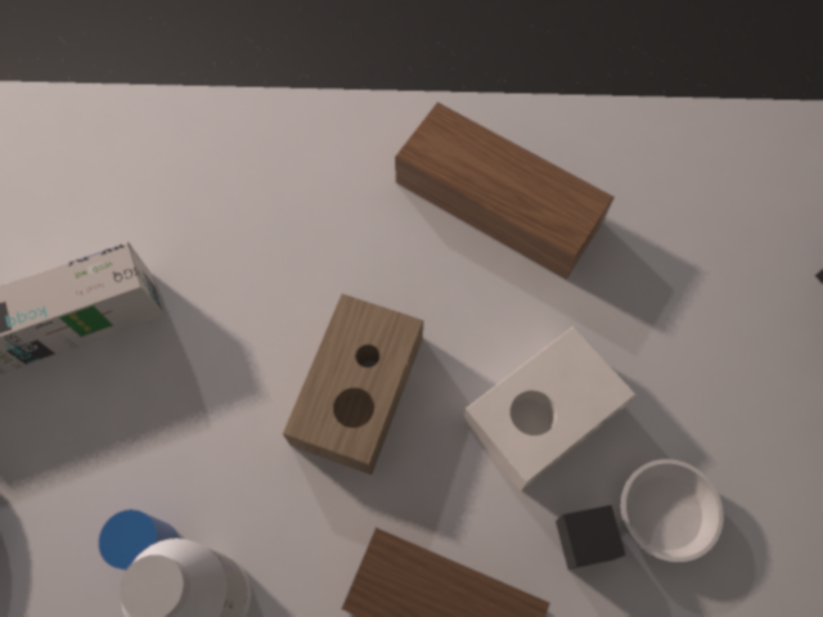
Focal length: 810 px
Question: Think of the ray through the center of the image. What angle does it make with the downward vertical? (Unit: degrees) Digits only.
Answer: 22

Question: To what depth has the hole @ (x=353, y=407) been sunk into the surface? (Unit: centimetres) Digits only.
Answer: 1.9

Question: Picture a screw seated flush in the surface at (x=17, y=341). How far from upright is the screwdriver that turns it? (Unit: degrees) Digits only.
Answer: 90

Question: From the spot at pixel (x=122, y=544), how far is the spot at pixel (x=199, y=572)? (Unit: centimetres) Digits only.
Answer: 7.2

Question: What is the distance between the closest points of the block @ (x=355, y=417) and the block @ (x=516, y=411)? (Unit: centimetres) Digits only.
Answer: 4.4

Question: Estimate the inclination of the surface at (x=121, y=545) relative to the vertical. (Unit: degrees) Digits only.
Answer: 90

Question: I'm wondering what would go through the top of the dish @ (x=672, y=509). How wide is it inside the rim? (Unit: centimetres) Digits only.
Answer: 5.6

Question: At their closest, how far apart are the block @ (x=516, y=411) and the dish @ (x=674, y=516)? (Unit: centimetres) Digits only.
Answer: 3.5

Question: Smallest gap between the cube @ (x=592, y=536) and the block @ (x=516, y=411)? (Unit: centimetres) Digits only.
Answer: 2.7

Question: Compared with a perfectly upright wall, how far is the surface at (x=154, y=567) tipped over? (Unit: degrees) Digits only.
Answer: 90

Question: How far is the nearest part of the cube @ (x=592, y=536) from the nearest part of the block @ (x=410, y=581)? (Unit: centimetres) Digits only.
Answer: 2.7

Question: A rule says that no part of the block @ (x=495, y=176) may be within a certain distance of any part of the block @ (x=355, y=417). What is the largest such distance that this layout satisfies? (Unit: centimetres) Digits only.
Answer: 9.0

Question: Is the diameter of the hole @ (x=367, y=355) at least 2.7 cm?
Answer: no

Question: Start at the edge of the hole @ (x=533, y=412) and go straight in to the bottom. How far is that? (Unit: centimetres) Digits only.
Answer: 2.2

